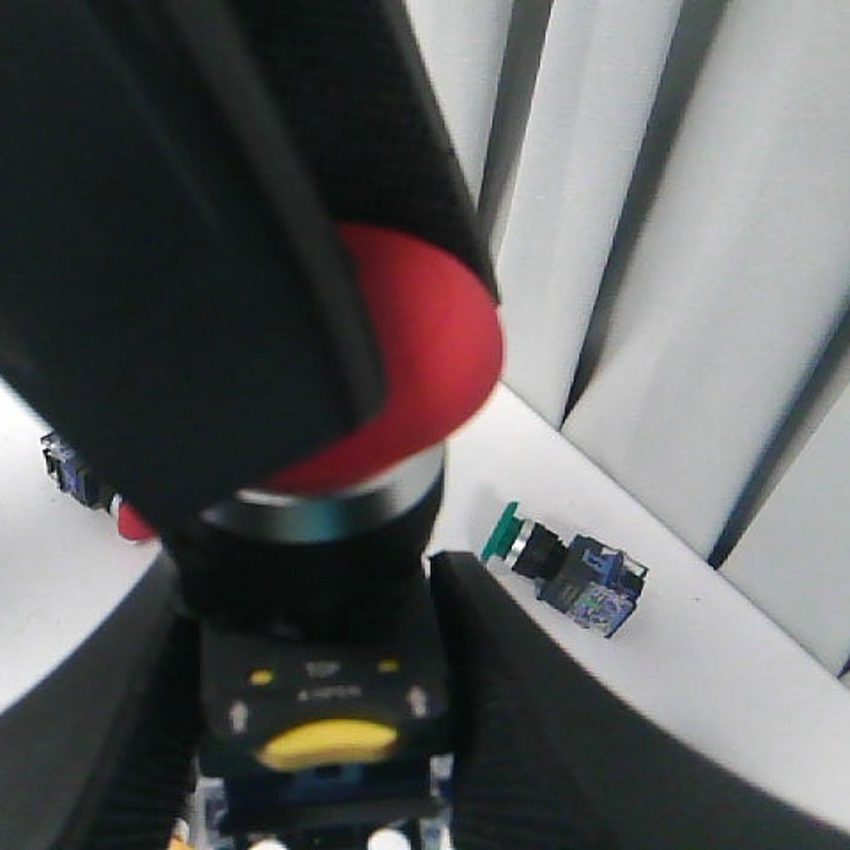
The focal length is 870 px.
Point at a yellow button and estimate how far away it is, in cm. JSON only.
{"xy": [323, 742], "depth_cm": 8.5}
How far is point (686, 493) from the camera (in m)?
0.488
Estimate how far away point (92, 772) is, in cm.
6.5
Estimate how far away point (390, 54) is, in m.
0.090
